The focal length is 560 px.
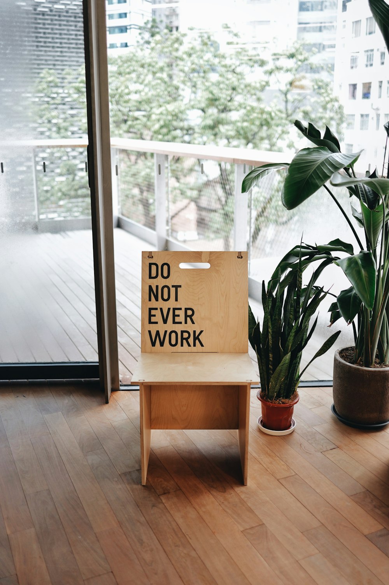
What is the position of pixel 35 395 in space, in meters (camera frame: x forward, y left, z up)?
(2.79, 0.80, -0.52)

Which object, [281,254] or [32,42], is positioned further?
[281,254]

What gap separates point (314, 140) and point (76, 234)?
1287mm

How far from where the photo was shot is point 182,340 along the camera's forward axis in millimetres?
2221

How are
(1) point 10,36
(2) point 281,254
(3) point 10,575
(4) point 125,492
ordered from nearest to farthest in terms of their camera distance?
(3) point 10,575 → (4) point 125,492 → (1) point 10,36 → (2) point 281,254

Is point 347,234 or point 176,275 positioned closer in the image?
point 176,275

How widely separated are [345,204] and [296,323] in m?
0.90

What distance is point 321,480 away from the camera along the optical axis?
2.11m

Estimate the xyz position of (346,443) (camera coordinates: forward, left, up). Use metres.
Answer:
(2.36, -0.64, -0.64)

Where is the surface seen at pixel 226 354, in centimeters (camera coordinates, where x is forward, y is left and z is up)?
(220, -13, -25)

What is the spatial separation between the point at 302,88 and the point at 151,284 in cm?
432

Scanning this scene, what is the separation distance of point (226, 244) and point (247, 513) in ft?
9.21

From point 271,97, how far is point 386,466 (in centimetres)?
580

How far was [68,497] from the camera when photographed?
6.63 ft

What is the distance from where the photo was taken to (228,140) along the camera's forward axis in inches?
315

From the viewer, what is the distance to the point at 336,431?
2463 mm

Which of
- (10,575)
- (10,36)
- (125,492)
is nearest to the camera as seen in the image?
(10,575)

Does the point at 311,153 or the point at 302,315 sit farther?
the point at 302,315

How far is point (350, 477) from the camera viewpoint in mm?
2133

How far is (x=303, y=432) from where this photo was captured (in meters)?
2.45

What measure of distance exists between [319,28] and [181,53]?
157 inches

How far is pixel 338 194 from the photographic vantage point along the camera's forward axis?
2.85 metres

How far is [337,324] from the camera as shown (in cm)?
296
